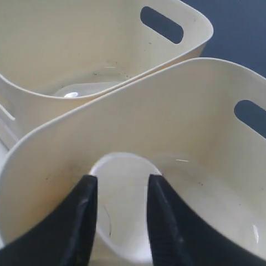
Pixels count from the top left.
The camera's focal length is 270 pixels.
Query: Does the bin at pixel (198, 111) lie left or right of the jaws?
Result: Right, as far as I can tell.
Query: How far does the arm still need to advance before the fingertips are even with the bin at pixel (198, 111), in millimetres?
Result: 179 mm in the pointing direction.
